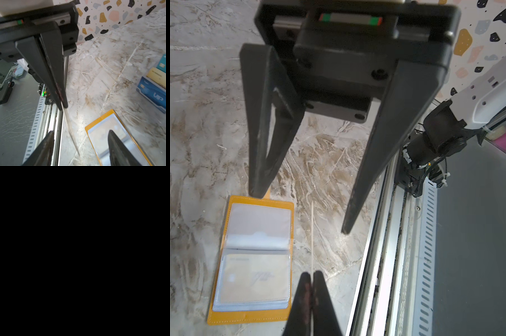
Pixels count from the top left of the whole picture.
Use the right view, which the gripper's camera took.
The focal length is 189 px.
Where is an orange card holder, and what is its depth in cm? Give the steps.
Location: (249, 315)
Opposite edges: (218, 258), (291, 270)
Span in pixels = √((291 - 218)² + (270 - 258)²) = 74 px
Actual span ≈ 10.1 cm
Depth = focal length · actual span / span in pixels = 189 · 10.1 / 74 = 25.8 cm
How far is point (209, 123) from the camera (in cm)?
34.6
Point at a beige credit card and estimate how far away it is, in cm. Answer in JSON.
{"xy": [255, 276], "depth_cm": 26.1}
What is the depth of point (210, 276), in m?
0.25
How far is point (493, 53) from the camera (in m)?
0.54
